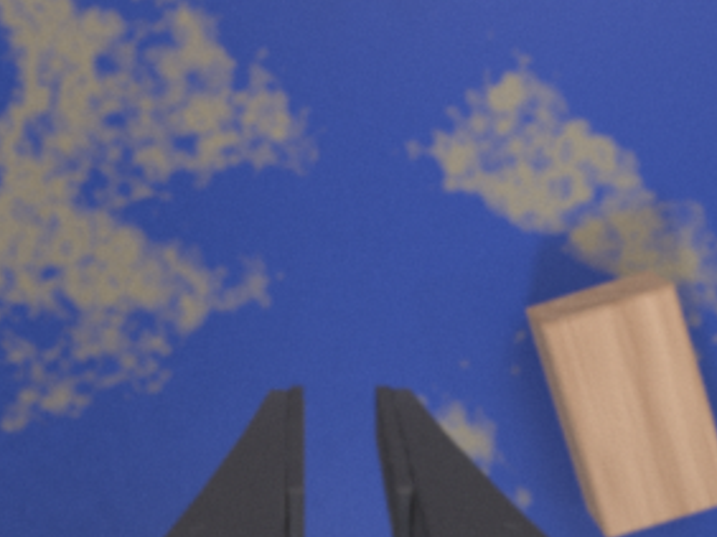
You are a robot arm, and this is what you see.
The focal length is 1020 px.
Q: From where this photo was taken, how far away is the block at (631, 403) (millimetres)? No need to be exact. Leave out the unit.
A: 208
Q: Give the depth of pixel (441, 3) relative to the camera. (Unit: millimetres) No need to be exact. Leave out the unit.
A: 206
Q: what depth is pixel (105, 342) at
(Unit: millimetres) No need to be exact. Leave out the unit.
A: 215
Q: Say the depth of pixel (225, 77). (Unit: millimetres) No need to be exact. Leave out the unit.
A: 206
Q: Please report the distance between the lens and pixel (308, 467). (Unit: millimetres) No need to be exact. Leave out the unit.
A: 223
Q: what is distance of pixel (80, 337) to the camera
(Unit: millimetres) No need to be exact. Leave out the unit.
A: 215
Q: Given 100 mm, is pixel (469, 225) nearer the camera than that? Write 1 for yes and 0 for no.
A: 0
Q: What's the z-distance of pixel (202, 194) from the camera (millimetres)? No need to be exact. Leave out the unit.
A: 211
